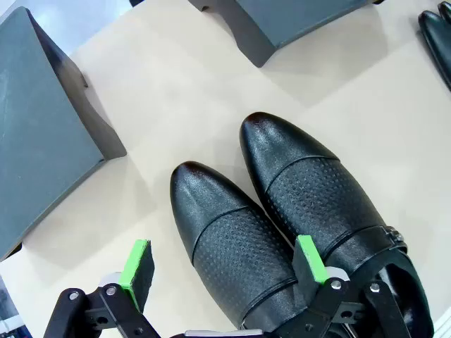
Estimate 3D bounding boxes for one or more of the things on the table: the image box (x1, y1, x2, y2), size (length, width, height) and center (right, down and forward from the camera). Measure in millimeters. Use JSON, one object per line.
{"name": "black leather shoe", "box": [171, 162, 306, 332], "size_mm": [141, 75, 87], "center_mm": [-1, 55, 203]}

